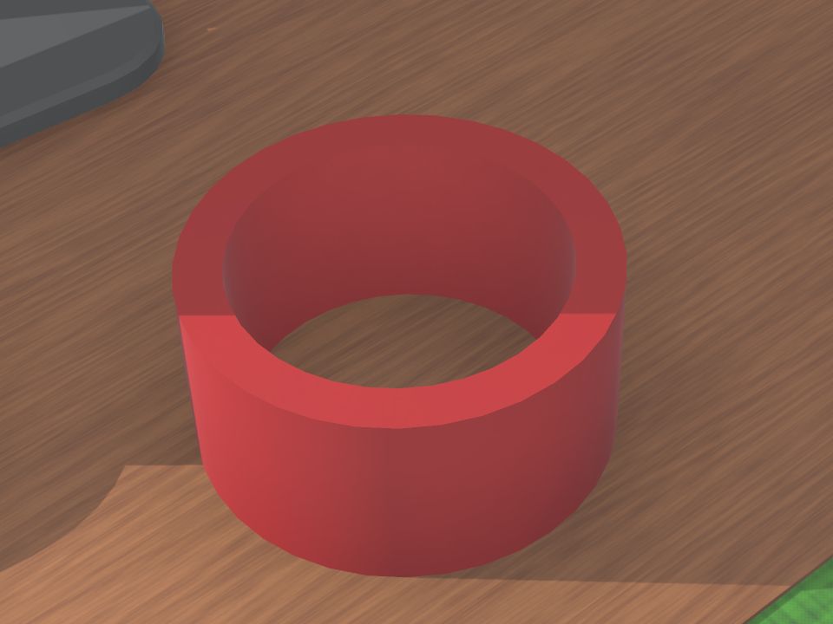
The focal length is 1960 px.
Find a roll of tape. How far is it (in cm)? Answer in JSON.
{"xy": [407, 445], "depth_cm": 39.0}
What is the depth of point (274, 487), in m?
0.411
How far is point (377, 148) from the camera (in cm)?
44.7
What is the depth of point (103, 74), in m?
0.531
